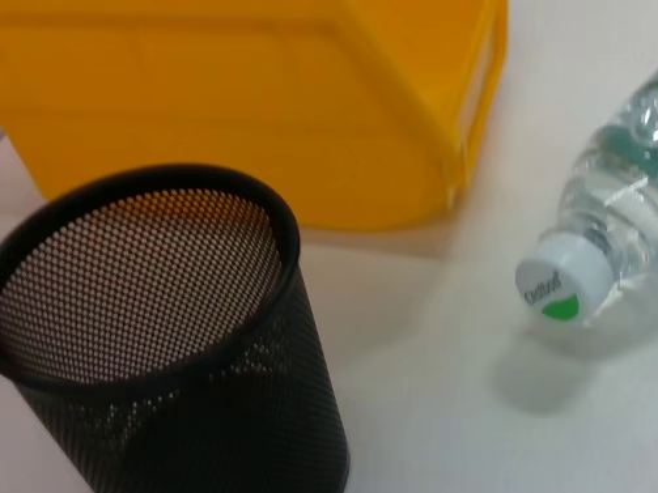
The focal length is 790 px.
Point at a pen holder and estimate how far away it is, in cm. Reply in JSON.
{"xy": [161, 349], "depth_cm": 25.2}
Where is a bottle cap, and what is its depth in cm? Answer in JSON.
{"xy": [565, 280], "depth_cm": 27.2}
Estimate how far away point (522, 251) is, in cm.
34.1
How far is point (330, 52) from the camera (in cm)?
27.8
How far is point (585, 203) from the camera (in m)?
0.290
